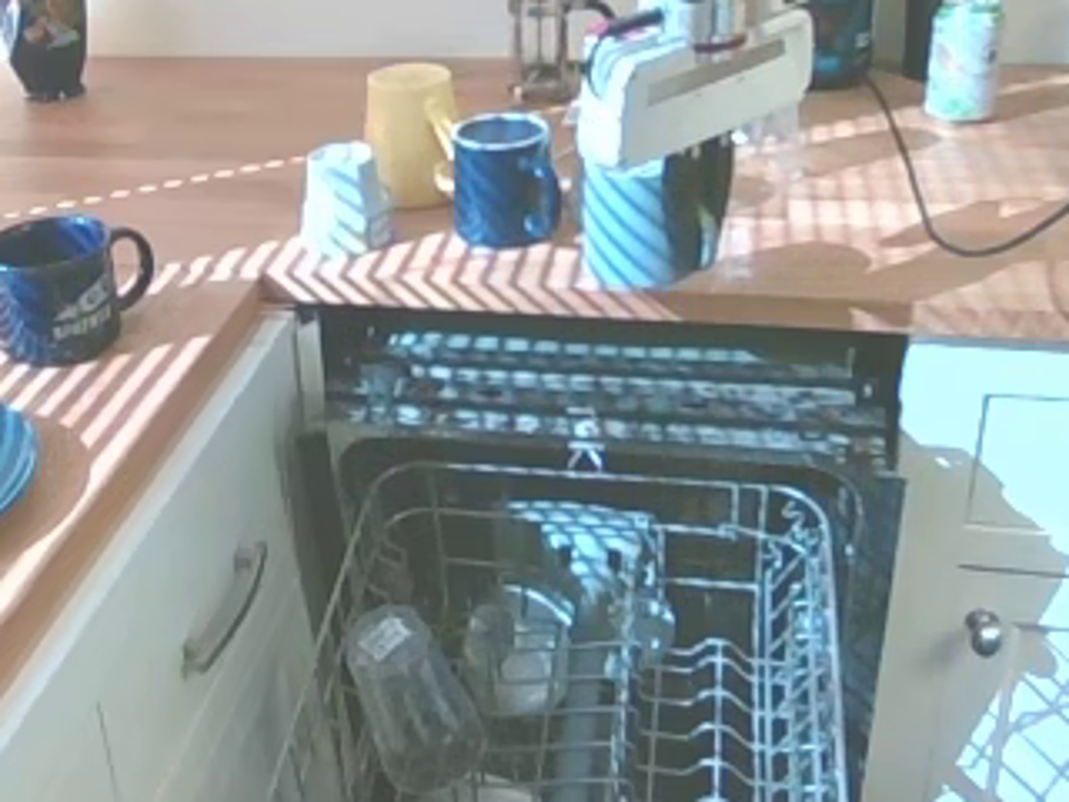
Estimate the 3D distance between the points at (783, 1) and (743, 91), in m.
0.066
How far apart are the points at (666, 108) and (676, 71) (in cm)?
2.5
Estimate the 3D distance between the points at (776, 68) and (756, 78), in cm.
2.1
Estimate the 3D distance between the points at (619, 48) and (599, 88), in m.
0.029
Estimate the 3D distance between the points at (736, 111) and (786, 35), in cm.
6.7
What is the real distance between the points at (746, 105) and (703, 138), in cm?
4.0
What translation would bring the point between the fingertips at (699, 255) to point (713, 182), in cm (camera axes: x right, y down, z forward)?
0.1, -5.2, -3.0
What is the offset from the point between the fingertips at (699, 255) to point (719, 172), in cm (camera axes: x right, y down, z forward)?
0.6, -5.9, -2.9
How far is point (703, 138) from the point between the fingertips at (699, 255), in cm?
9.5
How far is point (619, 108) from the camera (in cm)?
84.3
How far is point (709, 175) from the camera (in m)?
0.924
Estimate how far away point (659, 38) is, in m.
0.865
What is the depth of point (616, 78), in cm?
83.9
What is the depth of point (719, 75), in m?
0.893
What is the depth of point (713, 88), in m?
0.890
